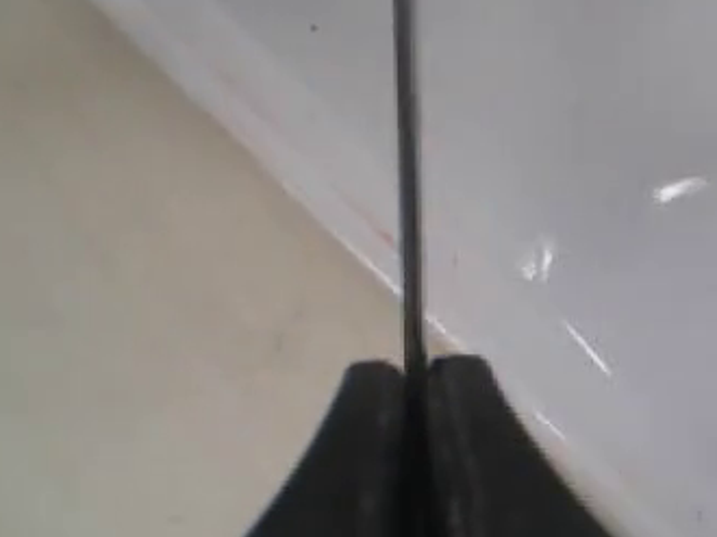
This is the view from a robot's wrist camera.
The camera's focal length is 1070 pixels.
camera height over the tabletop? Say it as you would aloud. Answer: twenty-two centimetres
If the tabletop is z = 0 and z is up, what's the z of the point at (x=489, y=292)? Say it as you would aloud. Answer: zero centimetres
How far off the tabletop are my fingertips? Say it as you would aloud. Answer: eleven centimetres
